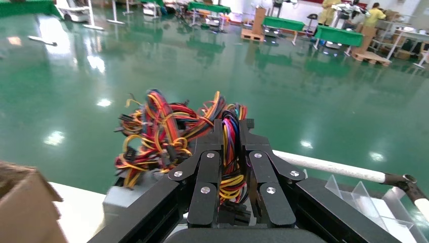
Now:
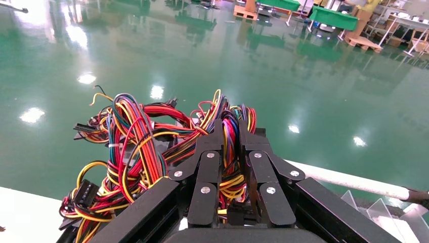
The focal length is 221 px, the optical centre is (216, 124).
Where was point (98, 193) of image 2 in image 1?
[137, 154]
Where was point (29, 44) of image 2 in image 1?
[57, 73]
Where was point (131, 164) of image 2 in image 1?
[158, 135]
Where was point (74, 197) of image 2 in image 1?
[123, 156]
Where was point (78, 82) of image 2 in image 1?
[98, 104]
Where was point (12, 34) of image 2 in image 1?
[44, 65]
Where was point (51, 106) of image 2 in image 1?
[75, 125]
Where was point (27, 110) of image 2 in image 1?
[55, 129]
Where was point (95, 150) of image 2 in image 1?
hidden
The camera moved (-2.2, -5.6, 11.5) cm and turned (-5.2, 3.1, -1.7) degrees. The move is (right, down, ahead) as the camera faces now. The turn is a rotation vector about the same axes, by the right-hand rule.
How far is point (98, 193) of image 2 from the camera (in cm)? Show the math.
In image 1: (137, 154)
Lens distortion: small
Corrected for the turn = (137, 154) rotated by (5.2, -3.1, 1.7) degrees = (123, 132)
Disparity in y = 132 - 193 = -61 px
Pixels from centre = 132 - 124 = 8 px
Depth = (focal length * move down - pixels from centre * move ahead) / disparity = (221 * (-5.6) - 8 * 11.5) / (-61) = (-1237.6 - 92) / (-61) = -1329.6 / (-61) = 21.8 cm
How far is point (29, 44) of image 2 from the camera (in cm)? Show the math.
In image 1: (57, 73)
Lens distortion: small
Corrected for the turn = (57, 73) rotated by (5.2, -3.1, 1.7) degrees = (35, 43)
Disparity in x = 35 - 29 = 6 px, too small to triangulate
Depth by eye ~ 236.3 cm
